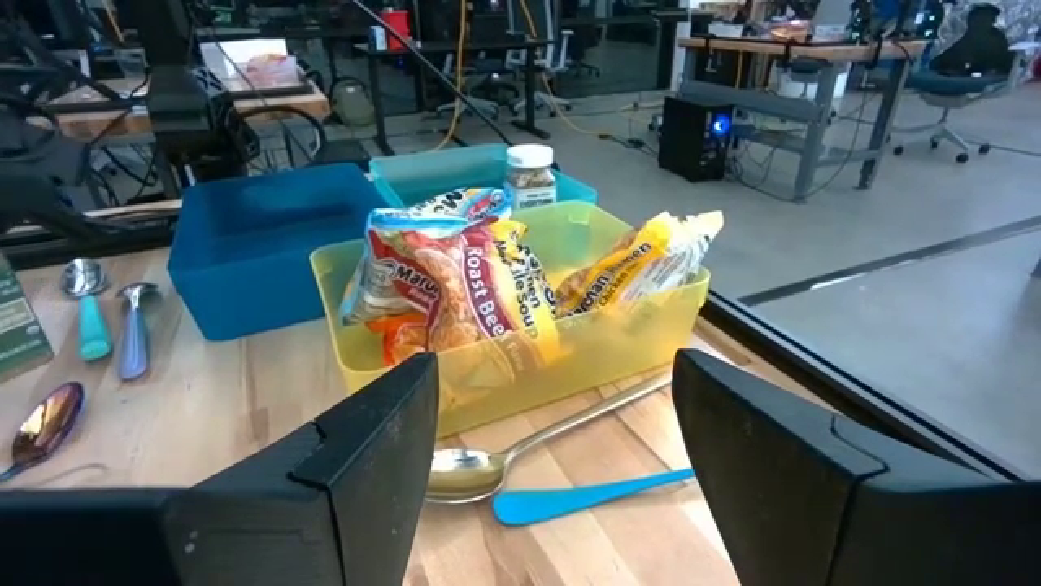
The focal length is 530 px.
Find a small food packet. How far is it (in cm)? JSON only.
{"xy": [653, 262], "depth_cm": 33.1}
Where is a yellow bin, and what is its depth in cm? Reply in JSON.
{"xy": [623, 339], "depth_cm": 34.9}
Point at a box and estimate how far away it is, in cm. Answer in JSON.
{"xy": [254, 222], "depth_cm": 62.5}
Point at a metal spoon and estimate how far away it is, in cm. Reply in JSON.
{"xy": [467, 471], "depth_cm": 28.3}
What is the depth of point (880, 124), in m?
3.092
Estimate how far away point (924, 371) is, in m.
1.678
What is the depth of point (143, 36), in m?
0.517
